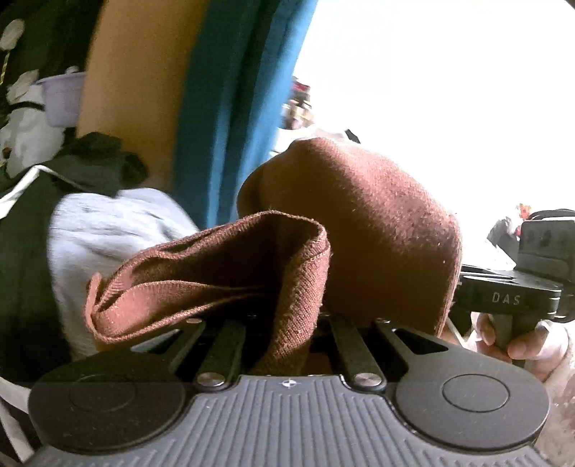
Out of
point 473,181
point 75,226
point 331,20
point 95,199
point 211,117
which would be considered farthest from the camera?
point 473,181

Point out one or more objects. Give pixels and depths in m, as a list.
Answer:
- tan wall [137,90]: 0.420 m

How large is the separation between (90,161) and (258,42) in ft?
1.129

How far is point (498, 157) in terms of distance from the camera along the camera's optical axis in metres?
1.309

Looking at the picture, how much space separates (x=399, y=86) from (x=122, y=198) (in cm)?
126.2

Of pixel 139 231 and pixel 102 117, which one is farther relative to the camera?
pixel 102 117

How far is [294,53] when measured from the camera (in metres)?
0.394

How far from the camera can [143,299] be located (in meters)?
0.097

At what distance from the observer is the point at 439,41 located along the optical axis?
93.6cm

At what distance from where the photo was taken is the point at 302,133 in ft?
3.084

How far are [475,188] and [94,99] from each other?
1927mm

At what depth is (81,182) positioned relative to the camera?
0.323 m

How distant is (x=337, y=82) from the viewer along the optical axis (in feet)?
3.453

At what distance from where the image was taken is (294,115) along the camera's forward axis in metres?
0.892

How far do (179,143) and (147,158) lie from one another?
10.7 cm

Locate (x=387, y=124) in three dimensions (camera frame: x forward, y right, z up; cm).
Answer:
(117.2, 49.3, 55.6)

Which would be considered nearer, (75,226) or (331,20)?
(75,226)

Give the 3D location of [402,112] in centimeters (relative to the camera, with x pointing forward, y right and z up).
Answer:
(114.4, 57.2, 62.1)
